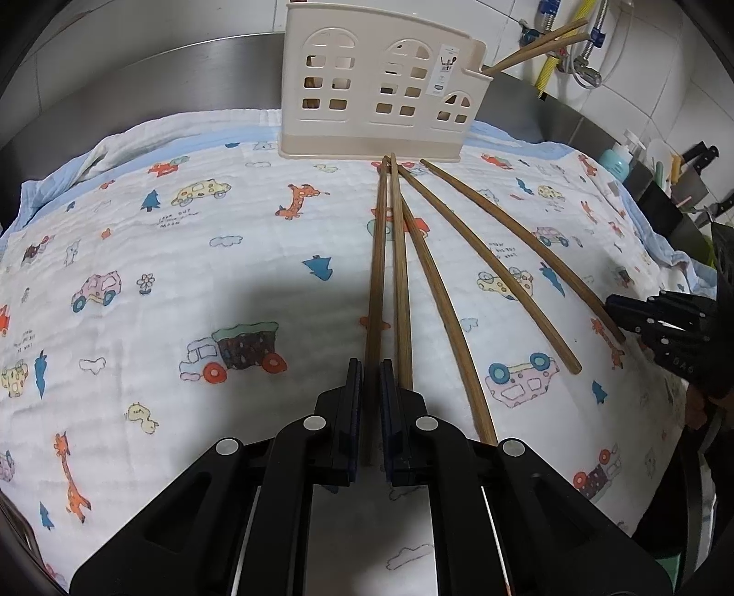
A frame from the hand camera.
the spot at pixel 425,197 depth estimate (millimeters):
219
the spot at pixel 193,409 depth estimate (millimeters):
102
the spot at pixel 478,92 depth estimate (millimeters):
207
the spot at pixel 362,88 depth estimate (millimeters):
184
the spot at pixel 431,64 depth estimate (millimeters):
172
